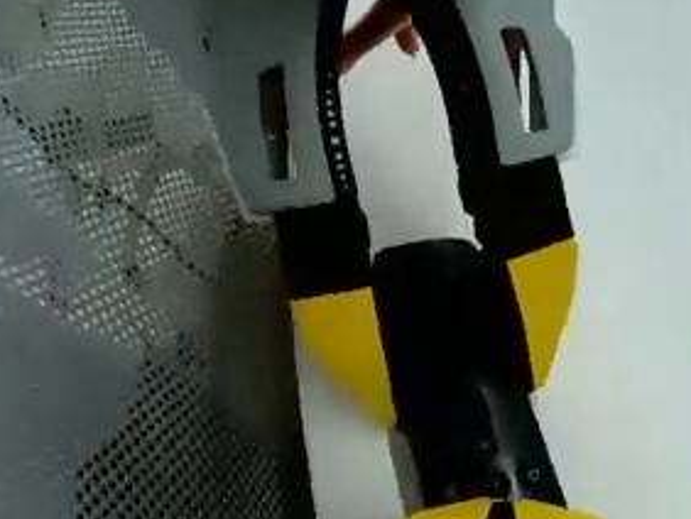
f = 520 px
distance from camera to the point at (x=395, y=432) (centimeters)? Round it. 15 cm.
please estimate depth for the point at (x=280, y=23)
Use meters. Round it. It's about 0.12 m away.
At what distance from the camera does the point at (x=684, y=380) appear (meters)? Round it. Estimated at 0.14 m.
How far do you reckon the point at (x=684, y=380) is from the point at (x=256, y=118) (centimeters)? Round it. Roughly 16 cm.
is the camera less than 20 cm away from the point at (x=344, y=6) Yes.
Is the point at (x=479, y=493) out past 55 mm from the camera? Yes.
